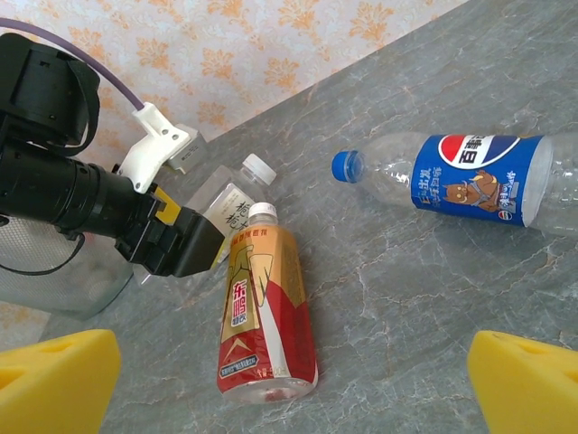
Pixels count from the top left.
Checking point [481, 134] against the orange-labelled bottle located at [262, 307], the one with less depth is the orange-labelled bottle located at [262, 307].
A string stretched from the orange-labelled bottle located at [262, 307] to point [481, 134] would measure 24.3 cm.
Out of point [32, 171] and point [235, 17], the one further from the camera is point [235, 17].
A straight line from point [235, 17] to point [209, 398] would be 45.3 cm long.
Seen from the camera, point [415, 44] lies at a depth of 43.5 cm.
